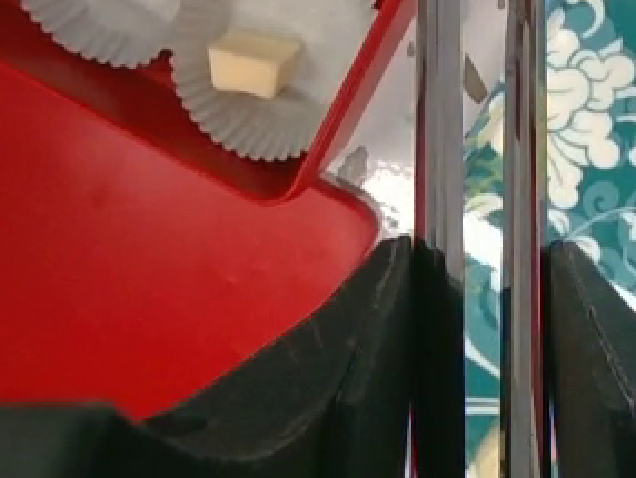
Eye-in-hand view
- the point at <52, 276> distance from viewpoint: 39.0 cm.
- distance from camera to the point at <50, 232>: 38.4 cm.
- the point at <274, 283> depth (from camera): 36.6 cm.
